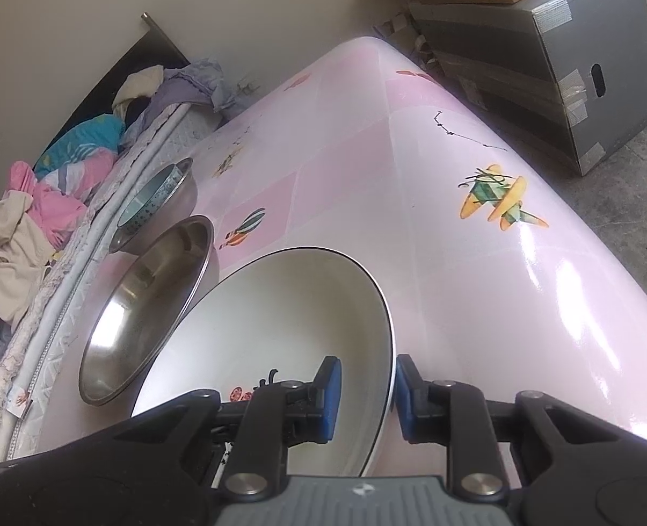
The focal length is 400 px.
Checking: how far is the spot at 309,126 from my camera right now? I need it in centimetres. Number only. -> 45
Estimate how far the spot at 321,12 lies from the spot at 66,57 in the physical scene. I need it in centimetres. Number only. -> 148
Figure out whether the spot at 591,101 or the spot at 321,12 is nearer the camera. -> spot at 591,101
how far is the spot at 271,49 from the spot at 530,245 in real life
I need it in centimetres. Number only. -> 201
I need to know which is nearer the camera, the spot at 66,57 or the spot at 530,245. -> spot at 530,245
Need depth of the spot at 271,49 from the camera. I need it in centimetres. Number only. -> 183
depth from camera for the spot at 232,58
I need it in centimetres. Number only. -> 186
How distant is the spot at 591,101 from the spot at 309,126? I need it in centimetres. Number only. -> 62
